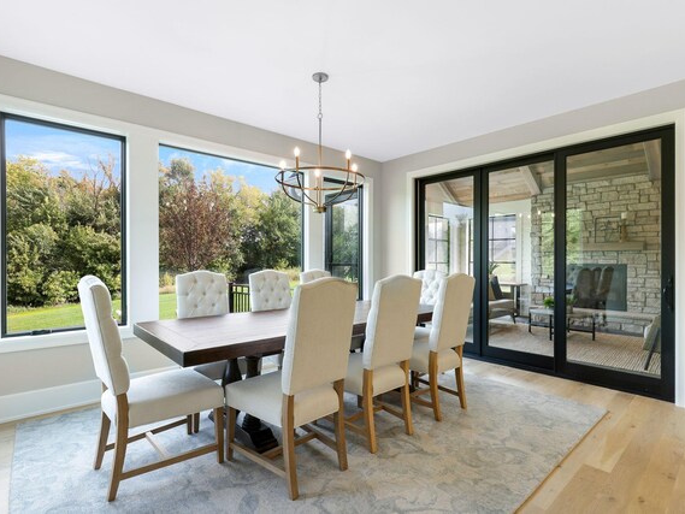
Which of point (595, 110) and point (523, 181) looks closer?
point (595, 110)

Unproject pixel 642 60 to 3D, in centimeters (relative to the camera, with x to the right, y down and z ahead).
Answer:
(222, -145, 279)

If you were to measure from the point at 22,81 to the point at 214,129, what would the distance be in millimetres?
1529

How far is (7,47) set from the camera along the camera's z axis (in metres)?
2.53

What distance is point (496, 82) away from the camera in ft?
10.1

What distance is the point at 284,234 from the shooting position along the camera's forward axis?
4695mm

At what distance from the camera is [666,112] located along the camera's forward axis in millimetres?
3155

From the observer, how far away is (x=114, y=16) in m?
2.20

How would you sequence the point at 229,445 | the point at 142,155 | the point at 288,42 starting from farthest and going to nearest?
1. the point at 142,155
2. the point at 288,42
3. the point at 229,445

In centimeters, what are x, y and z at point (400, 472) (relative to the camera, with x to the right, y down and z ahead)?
(31, 119, 203)

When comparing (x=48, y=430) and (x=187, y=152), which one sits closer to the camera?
(x=48, y=430)

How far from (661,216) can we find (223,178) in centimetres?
437

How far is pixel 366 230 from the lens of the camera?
5.39 metres

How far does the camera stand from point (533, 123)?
3956 millimetres

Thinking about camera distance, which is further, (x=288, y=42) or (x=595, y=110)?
(x=595, y=110)

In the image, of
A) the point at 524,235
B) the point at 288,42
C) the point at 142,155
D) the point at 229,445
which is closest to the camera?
the point at 229,445

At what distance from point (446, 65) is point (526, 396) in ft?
9.22

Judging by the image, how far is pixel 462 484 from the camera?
1.94 meters

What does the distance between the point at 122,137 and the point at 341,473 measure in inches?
129

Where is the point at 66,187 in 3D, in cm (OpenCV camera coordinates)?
(-233, -59, 303)

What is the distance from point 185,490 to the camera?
6.04ft

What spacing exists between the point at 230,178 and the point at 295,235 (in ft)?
3.45

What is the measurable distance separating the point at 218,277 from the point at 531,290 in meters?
3.32
